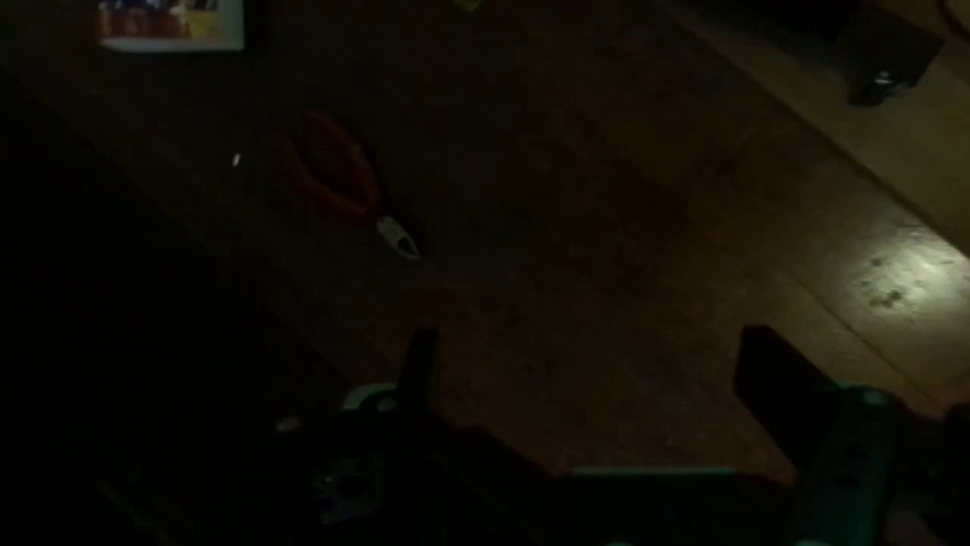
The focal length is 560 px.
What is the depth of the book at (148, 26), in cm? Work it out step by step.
Physical size ≈ 10.4 cm
Edges: (97, 26), (243, 26)
Apparent size = 243 − 97 = 146 px
Depth = focal length × physical size ÷ apparent size = 560 × 10.4 ÷ 146 = 39.9 cm
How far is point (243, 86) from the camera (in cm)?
40.4
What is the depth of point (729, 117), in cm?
32.8
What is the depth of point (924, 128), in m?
0.305
